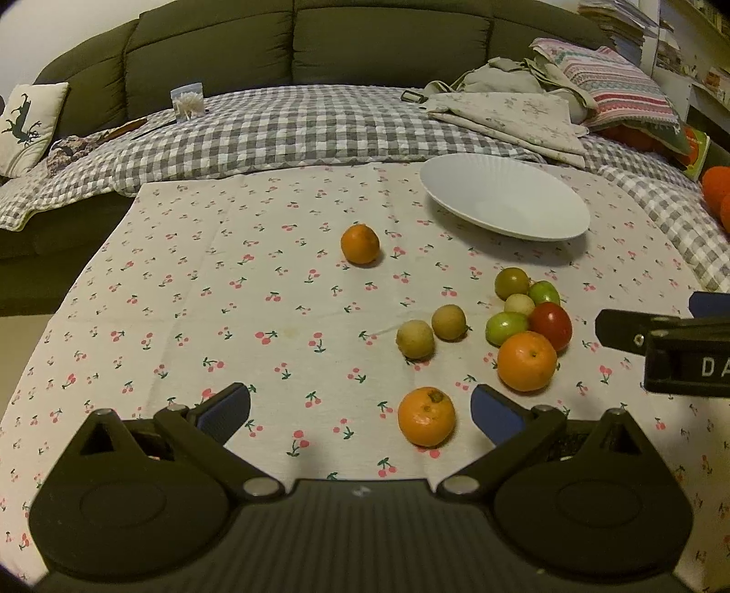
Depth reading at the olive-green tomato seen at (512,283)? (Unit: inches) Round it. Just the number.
11
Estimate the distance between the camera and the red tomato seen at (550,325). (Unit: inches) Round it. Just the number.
9
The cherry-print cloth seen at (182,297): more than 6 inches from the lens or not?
Yes.
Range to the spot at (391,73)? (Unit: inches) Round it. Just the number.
32
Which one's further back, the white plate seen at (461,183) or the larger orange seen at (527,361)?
white plate
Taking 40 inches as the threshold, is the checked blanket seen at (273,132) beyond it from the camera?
No.
